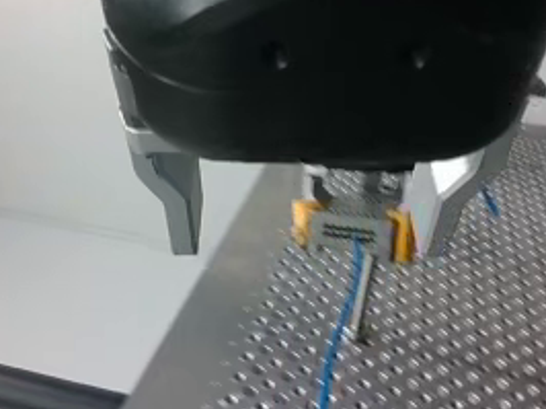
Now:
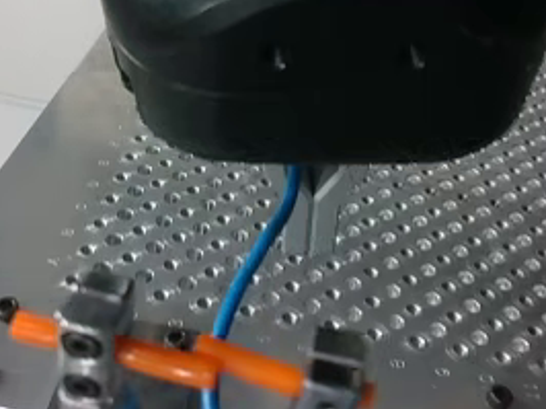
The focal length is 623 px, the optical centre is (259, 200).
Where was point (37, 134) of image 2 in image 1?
[184, 320]
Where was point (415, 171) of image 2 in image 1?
[502, 357]
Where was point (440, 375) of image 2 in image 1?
out of view
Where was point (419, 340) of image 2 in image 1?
out of view
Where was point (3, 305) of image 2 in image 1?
out of view
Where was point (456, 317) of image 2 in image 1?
out of view
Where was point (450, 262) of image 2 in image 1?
out of view
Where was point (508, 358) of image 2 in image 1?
out of view
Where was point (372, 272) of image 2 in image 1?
out of view
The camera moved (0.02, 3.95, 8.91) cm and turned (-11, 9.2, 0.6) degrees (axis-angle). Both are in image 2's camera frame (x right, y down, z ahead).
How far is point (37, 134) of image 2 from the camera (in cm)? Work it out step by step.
Same point in image 1: (184, 320)
Lens distortion: small
Corrected for the turn = (184, 320) rotated by (11, -9.2, -0.6) degrees = (82, 202)
Disparity in y = 202 - 134 = 68 px
Pixels from centre = 202 - 200 = 2 px
Depth = (focal length * move down - pixels from centre * move ahead) / disparity = (623 * 3.95 - 2 * 8.91) / 68 = (2460.85 - 17.82) / 68 = 2443.03 / 68 = 35.9 cm
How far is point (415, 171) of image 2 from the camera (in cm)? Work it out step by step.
Same point in image 1: (502, 357)
Lens distortion: small
Corrected for the turn = (502, 357) rotated by (11, -9.2, -0.6) degrees = (388, 228)
Disparity in y = 228 - 171 = 57 px
Pixels from centre = 228 - 200 = 28 px
Depth = (focal length * move down - pixels from centre * move ahead) / disparity = (623 * 3.95 - 28 * 8.91) / 57 = (2460.85 - 249.48) / 57 = 2211.37 / 57 = 38.8 cm
